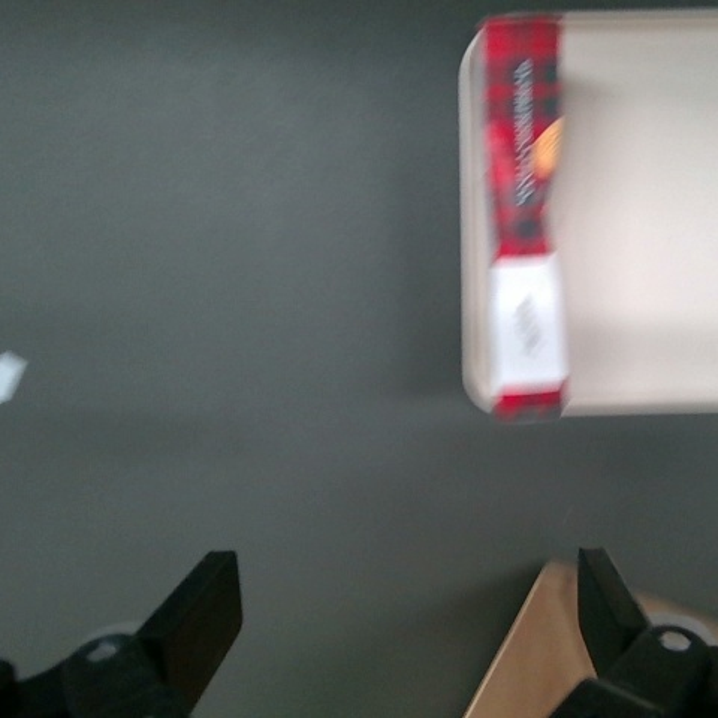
(1) Tell me the gap between the fingertips and the slim dark-red cardboard cookie box at x=525, y=225.
Options: 207 mm | 109 mm | 394 mm
Solution: 207 mm
